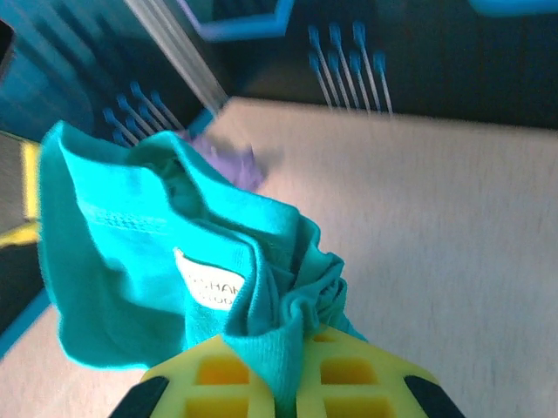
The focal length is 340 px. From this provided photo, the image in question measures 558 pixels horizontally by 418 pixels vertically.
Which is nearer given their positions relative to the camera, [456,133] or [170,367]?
[170,367]

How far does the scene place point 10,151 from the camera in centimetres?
14.8

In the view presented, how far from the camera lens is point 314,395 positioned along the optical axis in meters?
0.058

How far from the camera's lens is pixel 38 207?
130 mm

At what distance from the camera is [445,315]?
0.306 meters

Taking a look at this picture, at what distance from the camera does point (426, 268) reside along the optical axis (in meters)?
0.338

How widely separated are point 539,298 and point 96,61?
28.24 inches

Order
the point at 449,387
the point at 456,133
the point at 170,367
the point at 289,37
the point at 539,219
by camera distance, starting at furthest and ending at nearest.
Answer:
the point at 289,37, the point at 456,133, the point at 539,219, the point at 449,387, the point at 170,367

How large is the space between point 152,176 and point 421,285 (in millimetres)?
299

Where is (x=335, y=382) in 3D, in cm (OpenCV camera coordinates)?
(1.2, 3.6, 7.1)

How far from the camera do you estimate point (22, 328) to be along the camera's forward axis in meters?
0.597

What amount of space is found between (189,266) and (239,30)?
0.546 metres

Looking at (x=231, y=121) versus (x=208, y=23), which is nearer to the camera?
(x=208, y=23)

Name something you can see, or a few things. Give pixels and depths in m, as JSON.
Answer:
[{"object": "white label", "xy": [205, 283], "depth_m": 0.103}]

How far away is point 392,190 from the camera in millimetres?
410

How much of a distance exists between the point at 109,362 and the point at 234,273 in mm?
75

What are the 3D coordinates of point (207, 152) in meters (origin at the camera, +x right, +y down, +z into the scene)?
(-0.119, -0.098, 0.563)

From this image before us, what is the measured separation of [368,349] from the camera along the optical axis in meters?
0.073
